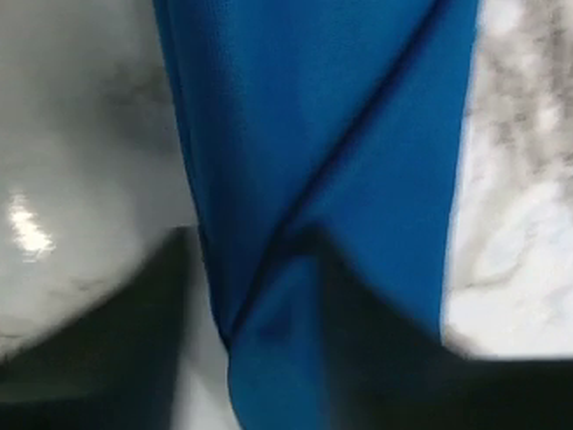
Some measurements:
distance camera the spot at 138,373
(in mm) Just the number.
84

Find the depth of the spot at 355,90. (in mm) Just the number.
150

Please report the distance between the lens and the spot at 170,124. (in mm) Just the number.
160

quick q: the spot at 428,392 farther from cam than the spot at 103,381? Return a boolean.
False

How far from the camera would you say the spot at 165,346 is in mm? Just the number.
99

